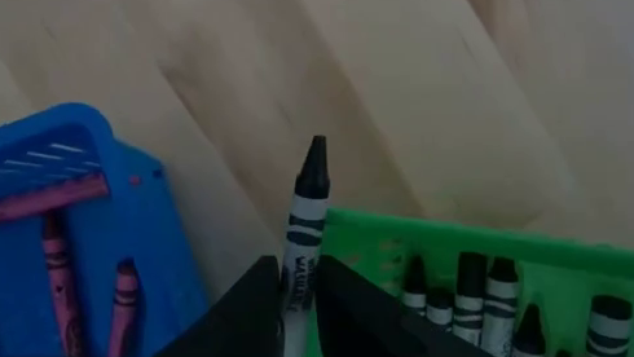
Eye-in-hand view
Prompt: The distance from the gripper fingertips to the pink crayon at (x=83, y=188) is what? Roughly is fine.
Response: about 0.08 meters

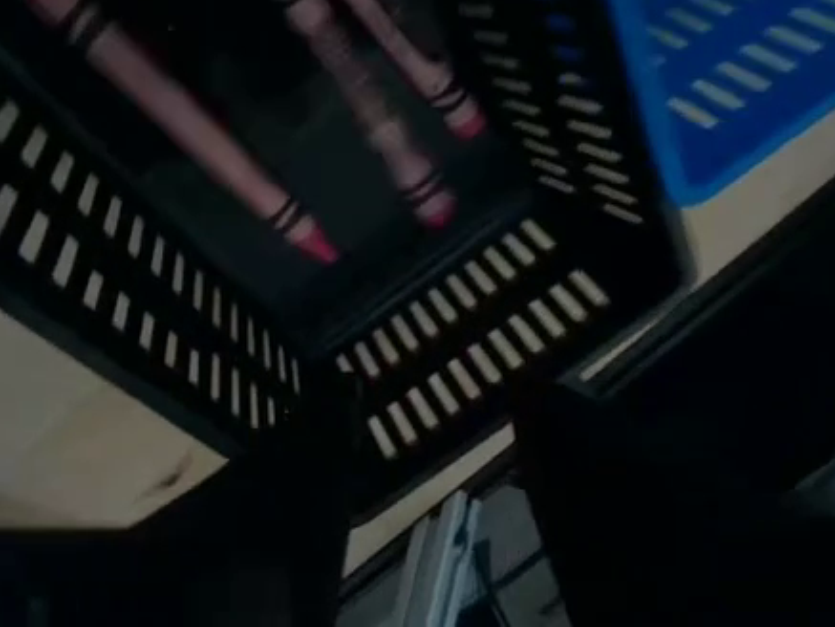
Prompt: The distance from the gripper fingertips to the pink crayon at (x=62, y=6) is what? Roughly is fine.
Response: about 0.11 meters

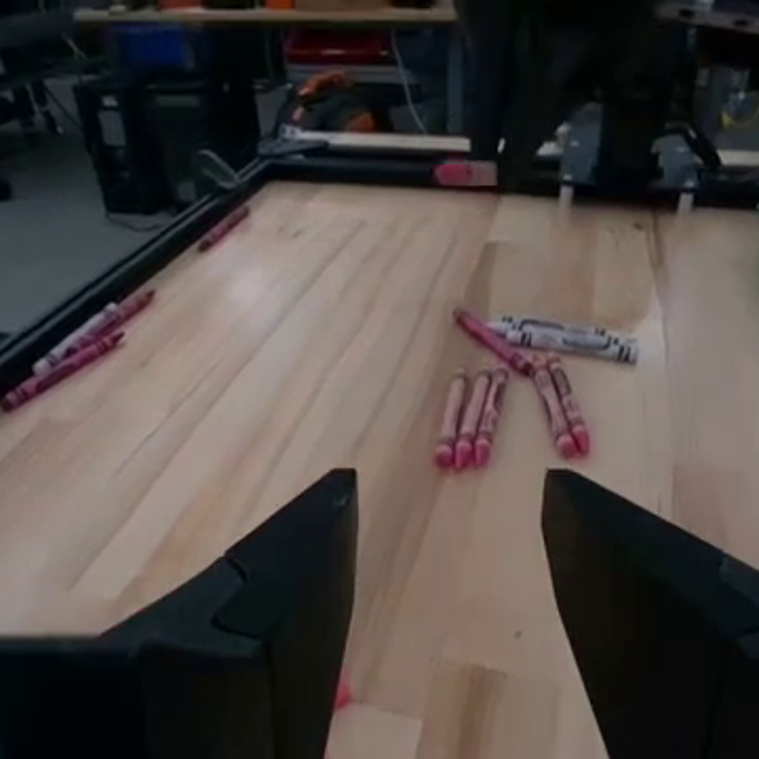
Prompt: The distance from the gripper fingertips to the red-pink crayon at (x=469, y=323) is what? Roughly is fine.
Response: about 0.36 meters

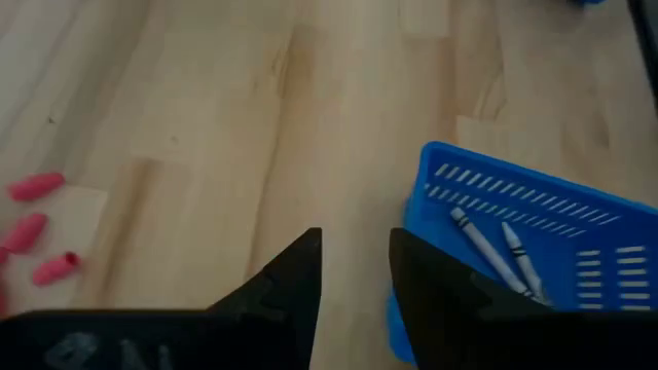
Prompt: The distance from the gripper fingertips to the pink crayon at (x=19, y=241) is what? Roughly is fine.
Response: about 0.20 meters

